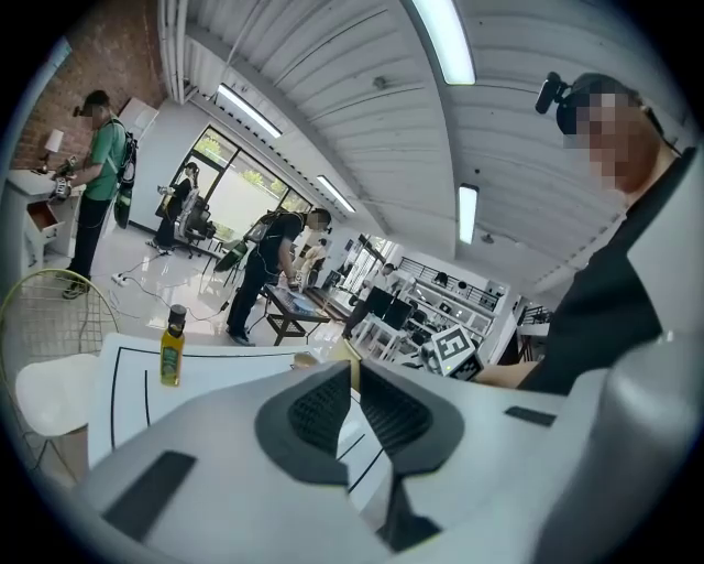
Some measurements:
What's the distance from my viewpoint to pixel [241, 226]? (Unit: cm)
Roughly 357.9 cm from the viewpoint.

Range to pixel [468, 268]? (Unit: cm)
325.6 cm or so.

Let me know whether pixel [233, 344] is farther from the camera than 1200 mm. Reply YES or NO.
YES.

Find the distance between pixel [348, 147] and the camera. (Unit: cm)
Around 212.2 cm.

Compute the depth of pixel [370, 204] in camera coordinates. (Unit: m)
It's 3.487 m away.

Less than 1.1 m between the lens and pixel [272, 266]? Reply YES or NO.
NO.

